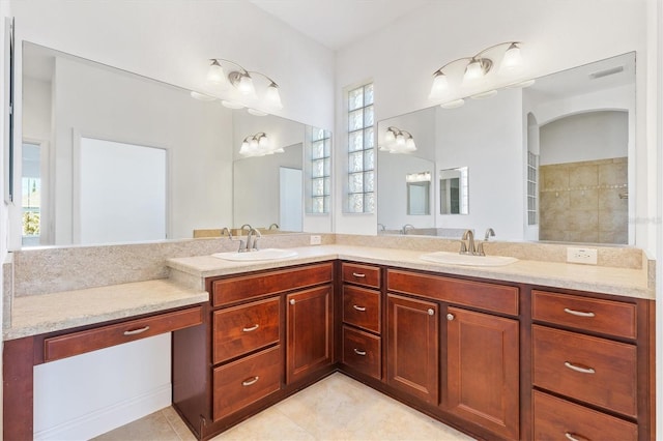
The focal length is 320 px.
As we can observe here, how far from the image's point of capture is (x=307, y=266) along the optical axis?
6.94 ft

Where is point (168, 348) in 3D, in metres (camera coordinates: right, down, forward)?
(-1.01, 0.79, 1.96)

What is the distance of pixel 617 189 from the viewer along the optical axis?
5.62ft

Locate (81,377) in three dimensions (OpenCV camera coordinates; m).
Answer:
(-1.31, 0.82, 1.65)

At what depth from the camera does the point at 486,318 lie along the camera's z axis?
5.26 feet

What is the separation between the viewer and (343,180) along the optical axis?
3.10 meters

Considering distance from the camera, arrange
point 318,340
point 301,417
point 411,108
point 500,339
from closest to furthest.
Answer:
point 500,339 < point 301,417 < point 318,340 < point 411,108

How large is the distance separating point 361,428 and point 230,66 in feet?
8.31

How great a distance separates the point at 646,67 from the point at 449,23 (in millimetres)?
1262

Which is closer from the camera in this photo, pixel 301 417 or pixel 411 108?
pixel 301 417

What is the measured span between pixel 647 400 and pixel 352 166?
7.98 feet

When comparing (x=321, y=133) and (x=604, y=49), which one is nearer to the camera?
(x=604, y=49)

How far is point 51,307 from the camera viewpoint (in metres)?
1.34

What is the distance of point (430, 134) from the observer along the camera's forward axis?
2482mm

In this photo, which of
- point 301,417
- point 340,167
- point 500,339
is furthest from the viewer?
point 340,167

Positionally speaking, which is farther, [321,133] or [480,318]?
[321,133]

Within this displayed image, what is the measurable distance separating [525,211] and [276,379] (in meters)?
1.89

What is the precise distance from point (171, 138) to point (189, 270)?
0.91 m

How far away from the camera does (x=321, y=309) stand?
220 centimetres

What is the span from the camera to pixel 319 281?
2188 mm

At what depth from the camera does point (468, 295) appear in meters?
1.66

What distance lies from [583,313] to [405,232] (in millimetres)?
1392

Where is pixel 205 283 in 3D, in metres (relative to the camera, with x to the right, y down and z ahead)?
(-0.65, 0.33, 1.64)
